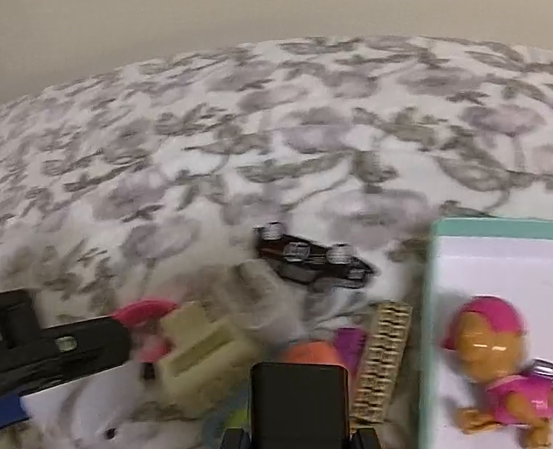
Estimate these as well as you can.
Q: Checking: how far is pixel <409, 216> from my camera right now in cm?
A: Approximately 28.1 centimetres.
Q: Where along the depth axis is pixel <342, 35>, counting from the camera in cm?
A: Approximately 49.8 centimetres.
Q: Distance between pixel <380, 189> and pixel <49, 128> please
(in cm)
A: Approximately 48.0 centimetres.
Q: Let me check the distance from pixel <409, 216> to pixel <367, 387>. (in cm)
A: Approximately 12.8 centimetres.
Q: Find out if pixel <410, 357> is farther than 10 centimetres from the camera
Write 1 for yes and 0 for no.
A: 1
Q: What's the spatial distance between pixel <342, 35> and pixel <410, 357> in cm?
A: Approximately 41.0 centimetres.
